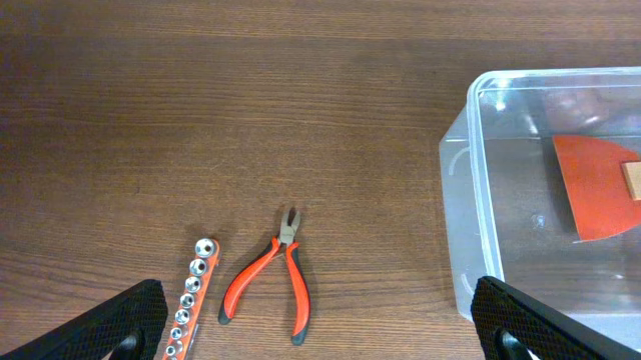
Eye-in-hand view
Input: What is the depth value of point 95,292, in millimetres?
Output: 283
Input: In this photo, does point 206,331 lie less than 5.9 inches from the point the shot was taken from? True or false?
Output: false
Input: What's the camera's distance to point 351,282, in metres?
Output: 0.283
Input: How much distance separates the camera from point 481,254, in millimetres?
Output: 200
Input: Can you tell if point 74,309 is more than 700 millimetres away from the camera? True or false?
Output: false
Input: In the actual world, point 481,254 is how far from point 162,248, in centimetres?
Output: 26.0
